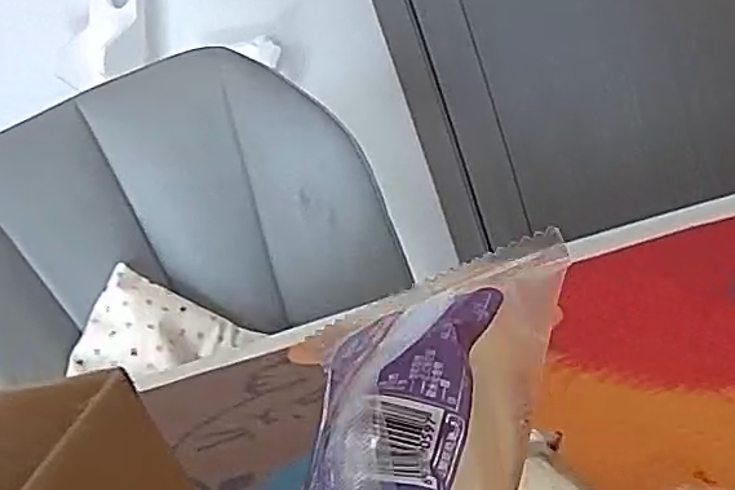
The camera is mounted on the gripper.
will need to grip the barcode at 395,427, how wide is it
about 1.1 cm
